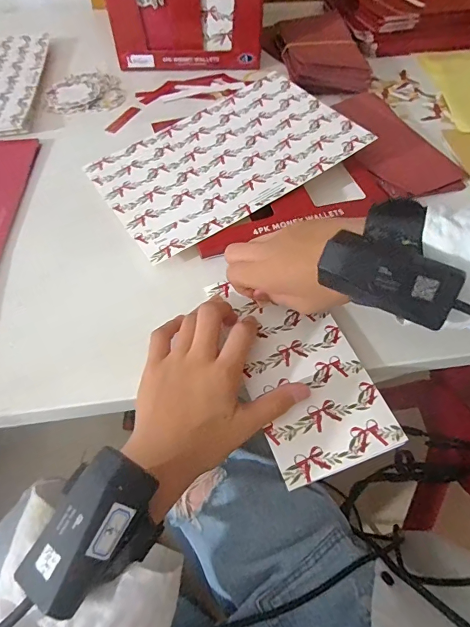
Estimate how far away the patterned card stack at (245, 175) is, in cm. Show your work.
Edge pixels: (126, 231), (344, 116)
Actual size ≈ 26.0 cm
Apparent size = √((344 − 126)² + (231 − 116)²) = 246 px
Focal length ≈ 400 px
Depth = focal length × actual size ÷ apparent size = 400 × 26.0 ÷ 246 = 42.3 cm
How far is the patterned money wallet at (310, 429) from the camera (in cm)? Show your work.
Edge pixels: (221, 282), (308, 485)
Actual size ≈ 16.7 cm
Apparent size = √((308 − 221)² + (485 − 282)²) = 221 px
Depth = focal length × actual size ÷ apparent size = 400 × 16.7 ÷ 221 = 30.2 cm
